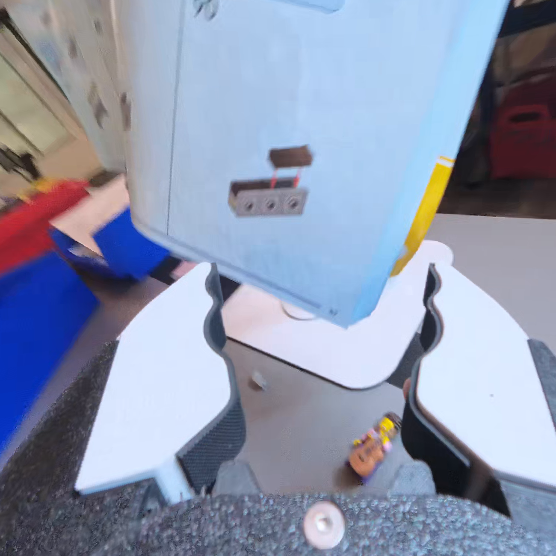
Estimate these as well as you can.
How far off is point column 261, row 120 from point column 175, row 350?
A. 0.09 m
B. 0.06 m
A
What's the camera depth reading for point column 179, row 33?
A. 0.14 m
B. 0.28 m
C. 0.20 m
A
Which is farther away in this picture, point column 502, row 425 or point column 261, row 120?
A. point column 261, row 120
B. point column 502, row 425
A
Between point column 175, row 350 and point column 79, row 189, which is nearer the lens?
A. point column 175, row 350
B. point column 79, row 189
A
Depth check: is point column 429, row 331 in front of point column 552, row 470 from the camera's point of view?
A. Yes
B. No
B
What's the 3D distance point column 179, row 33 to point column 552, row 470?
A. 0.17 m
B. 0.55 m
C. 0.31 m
A
